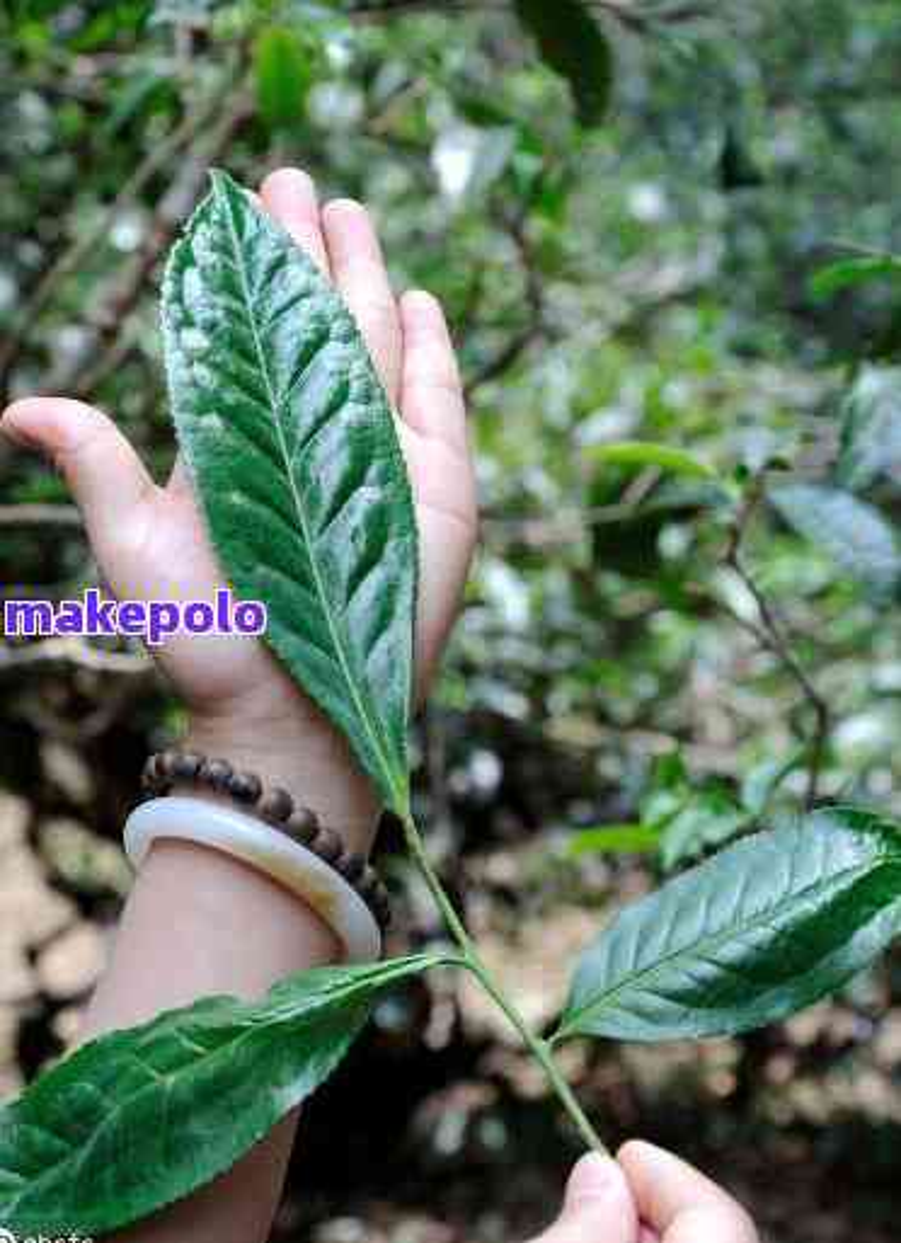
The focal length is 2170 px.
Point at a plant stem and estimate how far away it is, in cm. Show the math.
Pixel: (497, 989)
Endpoints: (403, 817), (604, 1154)
Apparent span = sqrt((604 - 403)^2 + (1154 - 817)^2) = 392 px
Real span ≈ 9.2 cm
Distance = focal length * real span / apparent span = 2170 * 9.2 / 392 = 50.9 cm
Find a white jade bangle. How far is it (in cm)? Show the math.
Pixel: (260, 858)
Endpoints: (144, 803), (381, 936)
Apparent span = sqrt((381 - 144)^2 + (936 - 803)^2) = 272 px
Real span ≈ 7.0 cm
Distance = focal length * real span / apparent span = 2170 * 7.0 / 272 = 55.8 cm
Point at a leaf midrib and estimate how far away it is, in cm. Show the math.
Pixel: (301, 514)
Endpoints: (219, 190), (398, 810)
Apparent span = sqrt((398 - 219)^2 + (810 - 190)^2) = 645 px
Real span ≈ 16.1 cm
Distance = focal length * real span / apparent span = 2170 * 16.1 / 645 = 54.2 cm
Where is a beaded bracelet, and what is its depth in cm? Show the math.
Pixel: (272, 815)
Endpoints: (158, 752), (388, 897)
Apparent span = sqrt((388 - 158)^2 + (897 - 752)^2) = 272 px
Real span ≈ 7.0 cm
Distance = focal length * real span / apparent span = 2170 * 7.0 / 272 = 55.8 cm
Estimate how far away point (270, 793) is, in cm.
55.6
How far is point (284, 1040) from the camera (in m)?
0.492
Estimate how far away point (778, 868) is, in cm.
52.3
